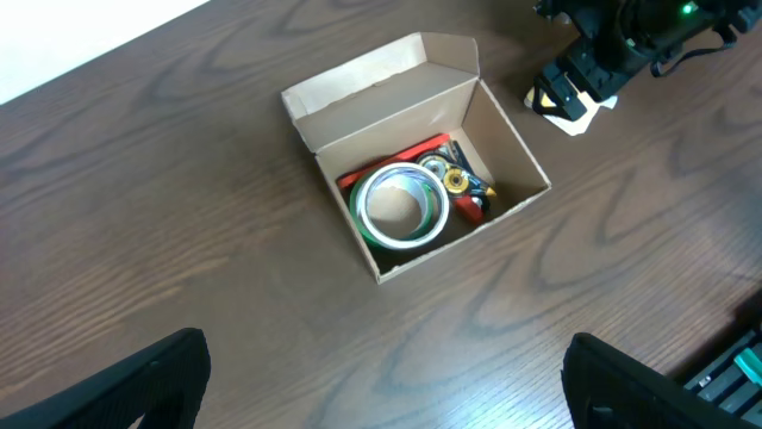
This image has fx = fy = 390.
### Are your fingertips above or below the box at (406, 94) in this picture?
In the picture, the fingertips are below the box at (406, 94).

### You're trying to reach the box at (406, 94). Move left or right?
From what I can see, right.

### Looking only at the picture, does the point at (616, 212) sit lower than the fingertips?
No.

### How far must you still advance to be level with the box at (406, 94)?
Around 37.3 cm forward.

